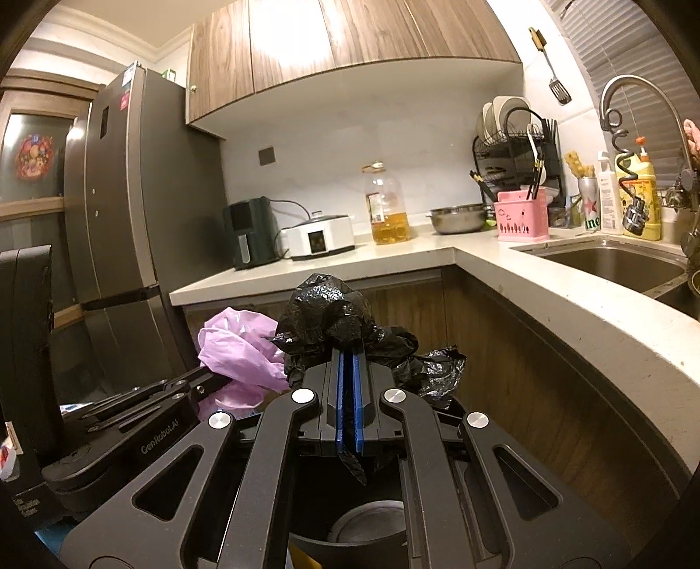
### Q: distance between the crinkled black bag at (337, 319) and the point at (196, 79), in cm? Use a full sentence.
The straight-line distance between the crinkled black bag at (337, 319) and the point at (196, 79) is 140.2 centimetres.

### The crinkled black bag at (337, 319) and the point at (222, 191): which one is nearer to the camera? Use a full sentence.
Between the crinkled black bag at (337, 319) and the point at (222, 191), the lens is nearest to the crinkled black bag at (337, 319).

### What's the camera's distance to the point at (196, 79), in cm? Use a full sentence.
The range from the camera to the point at (196, 79) is 84.3 centimetres.

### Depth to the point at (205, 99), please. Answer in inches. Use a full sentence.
Seen from the camera, the point at (205, 99) lies at a depth of 34.1 inches.

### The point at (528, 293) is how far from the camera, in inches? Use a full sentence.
From the viewpoint of this photo, the point at (528, 293) is 11.3 inches away.

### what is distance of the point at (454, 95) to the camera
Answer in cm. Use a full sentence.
The point at (454, 95) has a depth from the camera of 105.3 centimetres.

